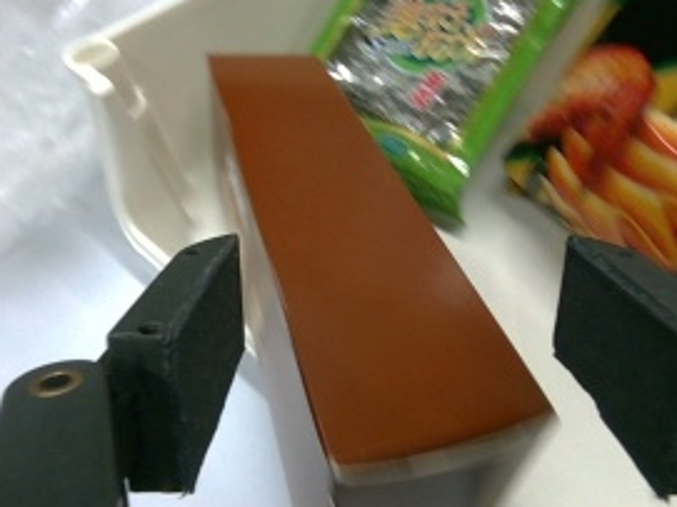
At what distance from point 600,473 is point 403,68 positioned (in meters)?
0.178

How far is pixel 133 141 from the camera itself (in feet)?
0.666

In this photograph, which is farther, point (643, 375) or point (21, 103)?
point (21, 103)

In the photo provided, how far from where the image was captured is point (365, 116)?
244mm

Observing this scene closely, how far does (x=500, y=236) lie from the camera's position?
232mm

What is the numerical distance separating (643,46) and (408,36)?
110mm

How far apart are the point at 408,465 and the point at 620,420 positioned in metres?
0.038

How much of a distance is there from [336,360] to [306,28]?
0.728 ft

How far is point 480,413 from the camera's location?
0.108m

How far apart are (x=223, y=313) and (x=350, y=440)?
0.115 feet

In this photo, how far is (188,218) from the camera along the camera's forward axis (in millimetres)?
244

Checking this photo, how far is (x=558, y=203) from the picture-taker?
20.2cm

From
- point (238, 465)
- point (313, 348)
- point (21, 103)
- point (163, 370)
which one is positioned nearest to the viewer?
point (163, 370)

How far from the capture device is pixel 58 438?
5.7 centimetres

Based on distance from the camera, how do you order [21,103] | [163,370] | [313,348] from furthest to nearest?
1. [21,103]
2. [313,348]
3. [163,370]

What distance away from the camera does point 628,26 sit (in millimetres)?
167

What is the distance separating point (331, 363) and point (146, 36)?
0.572ft

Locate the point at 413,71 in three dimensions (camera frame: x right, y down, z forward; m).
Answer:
(0.034, -0.082, 0.241)

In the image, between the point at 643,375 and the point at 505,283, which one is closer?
the point at 643,375

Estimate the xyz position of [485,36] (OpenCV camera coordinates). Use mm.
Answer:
(64, -94, 231)

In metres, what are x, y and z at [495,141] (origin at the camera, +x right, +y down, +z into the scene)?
(0.070, -0.050, 0.236)

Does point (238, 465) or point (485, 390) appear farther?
point (238, 465)

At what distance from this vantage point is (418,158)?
22.8 cm
